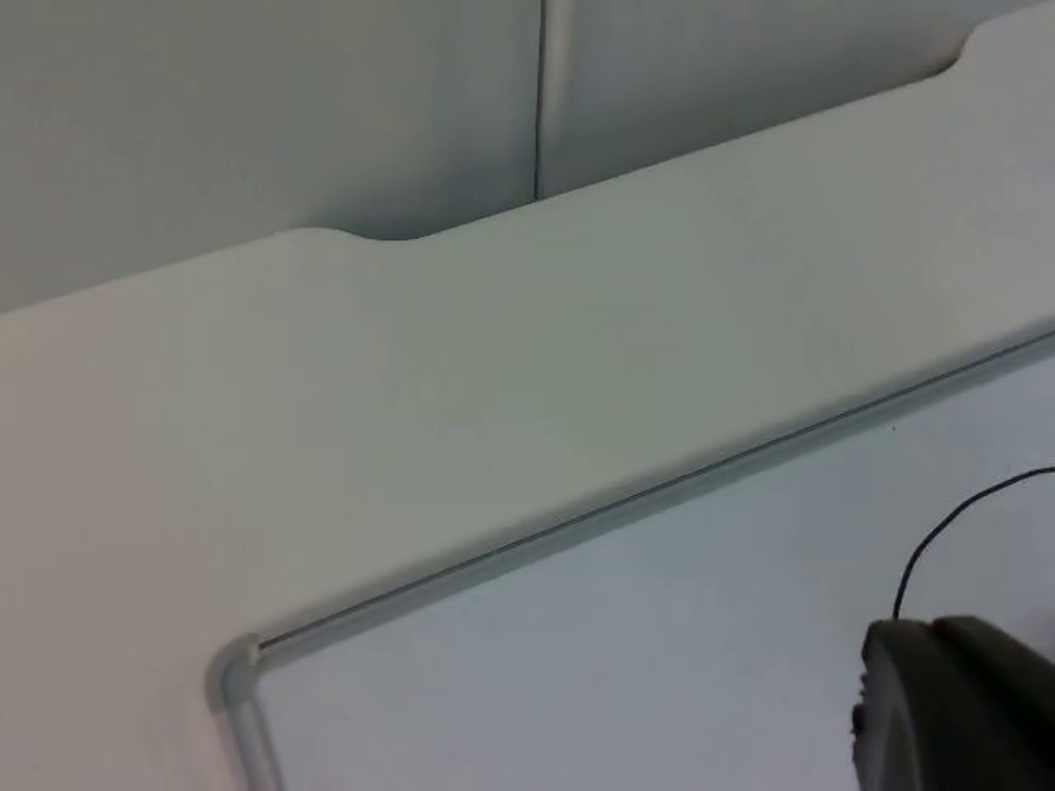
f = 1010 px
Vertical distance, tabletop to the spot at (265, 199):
0.7 inches
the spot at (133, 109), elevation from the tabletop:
3.5 inches
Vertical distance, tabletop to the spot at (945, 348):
0.0 inches
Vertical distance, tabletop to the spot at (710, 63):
0.8 inches
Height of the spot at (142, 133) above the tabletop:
3.0 inches
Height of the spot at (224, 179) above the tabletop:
1.5 inches
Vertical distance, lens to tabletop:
15.3 inches
